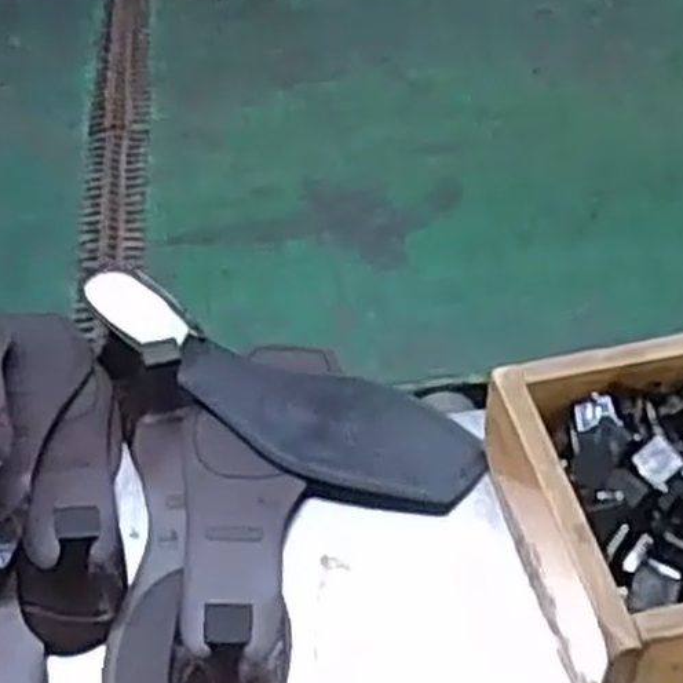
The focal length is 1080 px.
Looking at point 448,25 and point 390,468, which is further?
point 448,25

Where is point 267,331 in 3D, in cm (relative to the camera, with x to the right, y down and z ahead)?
(-4.4, -0.6, 63.6)

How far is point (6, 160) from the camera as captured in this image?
0.796m

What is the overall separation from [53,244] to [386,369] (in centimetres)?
25.3

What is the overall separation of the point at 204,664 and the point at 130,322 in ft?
0.713

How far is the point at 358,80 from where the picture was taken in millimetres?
821

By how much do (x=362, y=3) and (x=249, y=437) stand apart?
0.488 metres

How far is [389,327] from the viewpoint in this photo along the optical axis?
2.108 ft

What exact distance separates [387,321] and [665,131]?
0.266 m

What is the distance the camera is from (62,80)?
86.5cm

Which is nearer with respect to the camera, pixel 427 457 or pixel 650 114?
pixel 427 457

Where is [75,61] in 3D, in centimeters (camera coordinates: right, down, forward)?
(-22.1, -23.3, 88.1)

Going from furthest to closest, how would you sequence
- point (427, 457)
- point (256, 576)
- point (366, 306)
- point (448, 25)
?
point (448, 25) → point (366, 306) → point (427, 457) → point (256, 576)

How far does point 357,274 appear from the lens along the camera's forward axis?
0.674m

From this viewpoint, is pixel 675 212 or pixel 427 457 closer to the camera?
pixel 427 457

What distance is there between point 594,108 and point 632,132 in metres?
0.037

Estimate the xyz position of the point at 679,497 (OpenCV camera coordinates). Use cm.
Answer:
(14.5, 6.7, 47.6)

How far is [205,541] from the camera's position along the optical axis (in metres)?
0.507

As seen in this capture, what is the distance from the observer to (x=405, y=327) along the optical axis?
2.113ft

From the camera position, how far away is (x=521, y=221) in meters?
0.711

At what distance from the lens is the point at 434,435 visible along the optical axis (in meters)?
0.562

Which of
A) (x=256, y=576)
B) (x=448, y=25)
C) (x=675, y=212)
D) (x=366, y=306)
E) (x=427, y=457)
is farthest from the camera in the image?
(x=448, y=25)

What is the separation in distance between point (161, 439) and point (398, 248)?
217 mm
